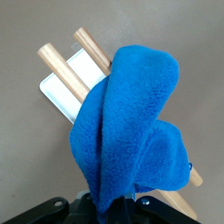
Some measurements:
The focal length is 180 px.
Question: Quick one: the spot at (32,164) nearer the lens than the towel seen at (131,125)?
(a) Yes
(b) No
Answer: b

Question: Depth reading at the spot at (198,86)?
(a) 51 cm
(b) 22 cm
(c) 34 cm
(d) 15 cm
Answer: c

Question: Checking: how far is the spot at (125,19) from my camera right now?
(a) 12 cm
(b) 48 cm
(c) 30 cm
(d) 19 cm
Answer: c

